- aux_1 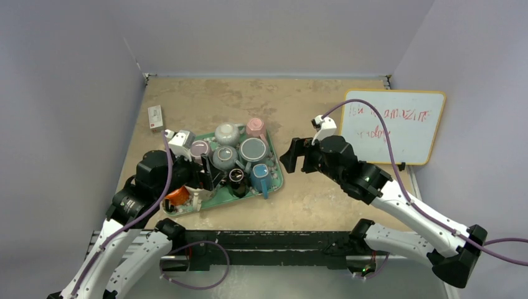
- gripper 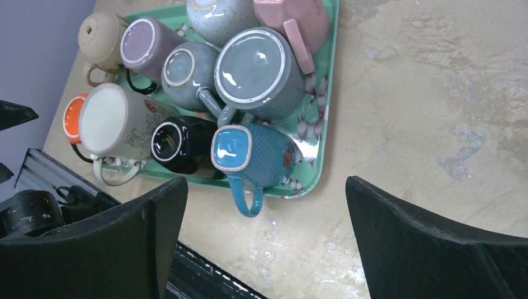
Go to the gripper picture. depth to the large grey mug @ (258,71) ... 314 mm
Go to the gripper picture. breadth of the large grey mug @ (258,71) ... 99 mm
